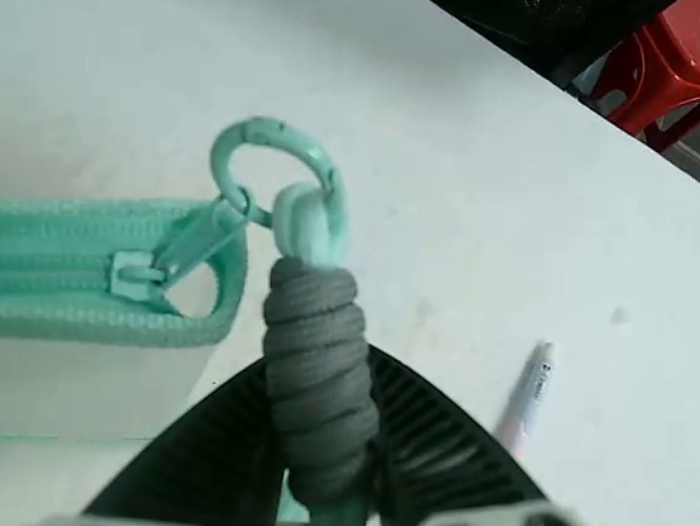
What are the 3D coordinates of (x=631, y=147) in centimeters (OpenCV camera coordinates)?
(22.4, -9.2, 44.8)

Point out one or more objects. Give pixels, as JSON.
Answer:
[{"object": "grey cord", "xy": [322, 368]}, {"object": "ring", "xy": [274, 165]}]

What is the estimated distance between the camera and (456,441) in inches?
3.92

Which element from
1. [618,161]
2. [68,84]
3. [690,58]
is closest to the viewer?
[68,84]

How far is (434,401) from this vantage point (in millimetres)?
111

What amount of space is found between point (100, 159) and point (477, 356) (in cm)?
24.8

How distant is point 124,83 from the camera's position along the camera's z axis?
34.6 cm

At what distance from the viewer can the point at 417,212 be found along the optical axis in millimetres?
372

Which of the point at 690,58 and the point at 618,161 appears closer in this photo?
the point at 618,161

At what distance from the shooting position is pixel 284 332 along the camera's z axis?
11.0 centimetres

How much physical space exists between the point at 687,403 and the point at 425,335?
197mm

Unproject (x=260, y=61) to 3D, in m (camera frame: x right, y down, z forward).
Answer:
(-0.057, -0.129, 0.375)

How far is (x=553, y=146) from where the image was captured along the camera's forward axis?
0.422 meters

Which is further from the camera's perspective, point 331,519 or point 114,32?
point 114,32

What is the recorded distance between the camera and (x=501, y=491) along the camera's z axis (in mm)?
87

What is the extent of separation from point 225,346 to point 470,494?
0.779 feet

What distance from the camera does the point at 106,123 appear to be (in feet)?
1.099
